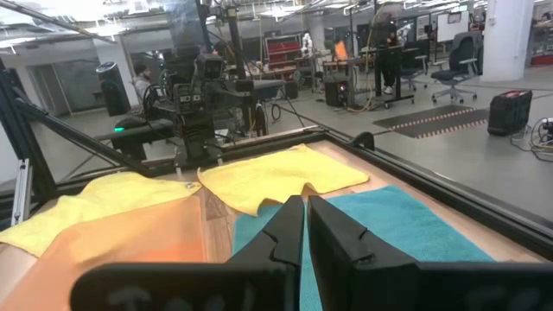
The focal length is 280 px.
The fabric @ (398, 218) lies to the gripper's right.
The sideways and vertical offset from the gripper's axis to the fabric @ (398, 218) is 16.4 centimeters to the right and 17.1 centimeters down.
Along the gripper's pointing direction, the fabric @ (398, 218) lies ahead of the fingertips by 25.1 centimeters.
